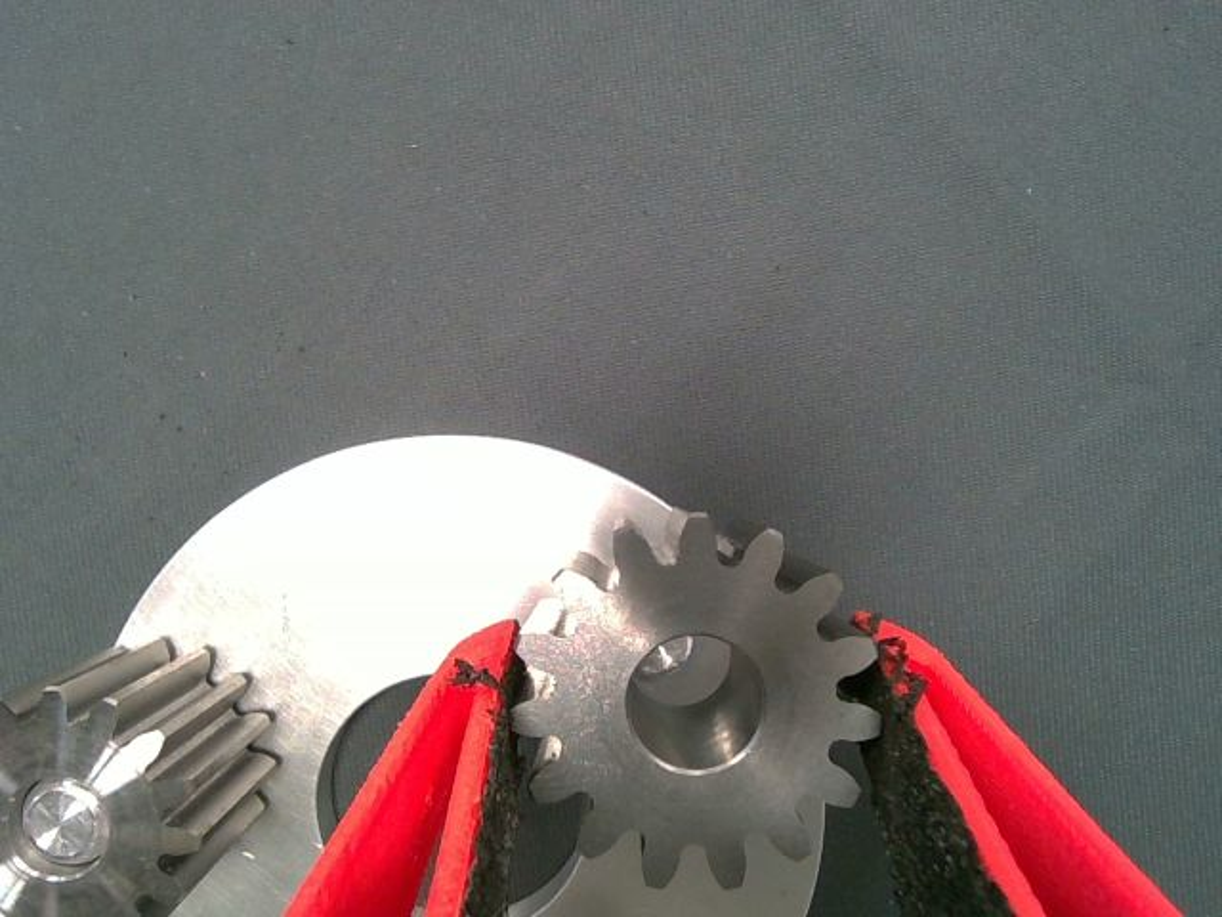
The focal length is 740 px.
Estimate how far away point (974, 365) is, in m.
0.139
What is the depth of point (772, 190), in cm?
13.7
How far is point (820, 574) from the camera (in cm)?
8.6
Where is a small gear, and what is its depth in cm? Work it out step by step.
Pixel: (707, 763)
Endpoints: (695, 514), (695, 845)
Apparent size = 845 - 514 = 331 px
Physical size ≈ 3.7 cm
Depth = focal length × physical size / apparent size = 740 × 3.7 / 331 = 8.3 cm
